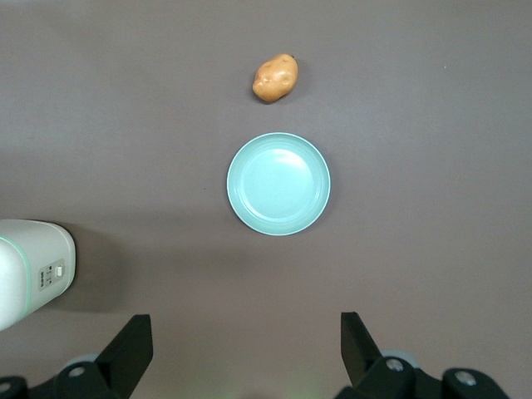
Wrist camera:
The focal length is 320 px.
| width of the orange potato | 88 mm. |
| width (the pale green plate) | 199 mm. |
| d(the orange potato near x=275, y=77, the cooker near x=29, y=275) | 534 mm. |
